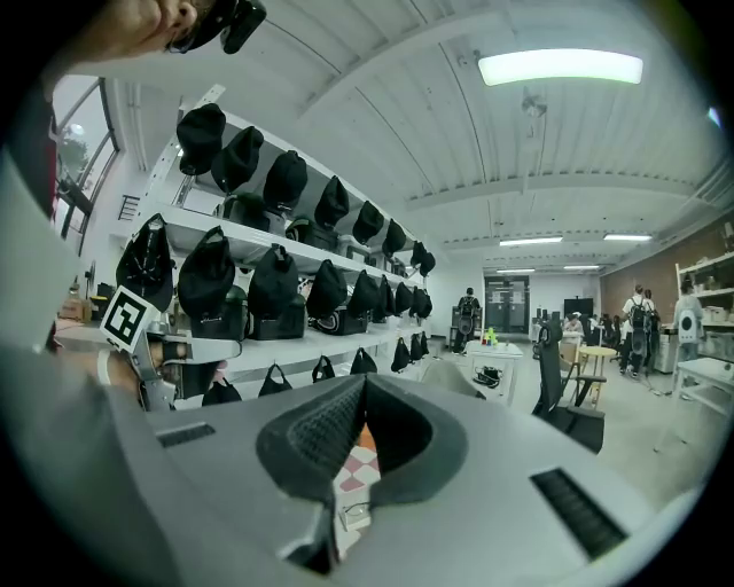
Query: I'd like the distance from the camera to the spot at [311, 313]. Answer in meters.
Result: 0.71 metres
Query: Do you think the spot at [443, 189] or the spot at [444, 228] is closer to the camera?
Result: the spot at [443, 189]
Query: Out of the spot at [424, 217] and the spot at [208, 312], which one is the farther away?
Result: the spot at [424, 217]
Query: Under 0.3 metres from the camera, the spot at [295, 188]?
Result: no
